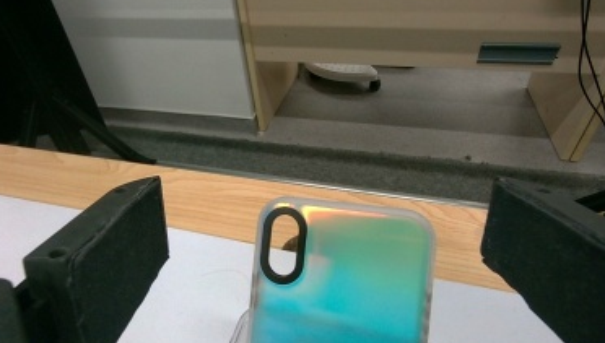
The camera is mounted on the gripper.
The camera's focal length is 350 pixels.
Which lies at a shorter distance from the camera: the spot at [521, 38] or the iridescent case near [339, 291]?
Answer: The iridescent case near [339, 291]
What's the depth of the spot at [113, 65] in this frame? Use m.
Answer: ~1.496 meters
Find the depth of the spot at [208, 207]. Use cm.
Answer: ~35.1 centimeters
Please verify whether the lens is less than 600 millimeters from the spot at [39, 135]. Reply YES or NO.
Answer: NO
